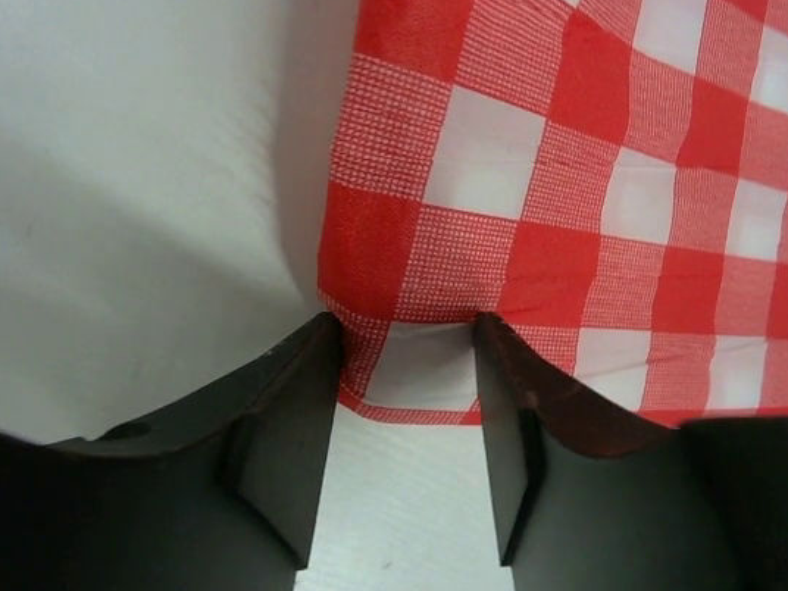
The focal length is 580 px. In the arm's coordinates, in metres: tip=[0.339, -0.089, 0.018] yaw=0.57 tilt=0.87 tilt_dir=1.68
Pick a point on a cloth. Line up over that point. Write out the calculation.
Cloth: at (621, 131)
Going straight down, the gripper lands at: (408, 320)
Error right in the picture: about 0.075 m
Error up in the picture: about 0.052 m
Picture right, in the arm's axes = (cos(yaw), sin(yaw)) = (cos(0.57), sin(0.57)) = (0.842, 0.540)
Picture up, in the arm's axes = (-sin(yaw), cos(yaw)) = (-0.540, 0.842)
Move = error right * picture right + error up * picture up = 0.075 * (0.842, 0.540) + 0.052 * (-0.540, 0.842) = (0.035, 0.084) m
New position = tip + move = (0.339, -0.089) + (0.035, 0.084) = (0.374, -0.005) m
Length of the move = sqrt(0.035^2 + 0.084^2) = 0.091 m
Lined up before moving (within 0.02 m)? 0.091 >= 0.02, so no
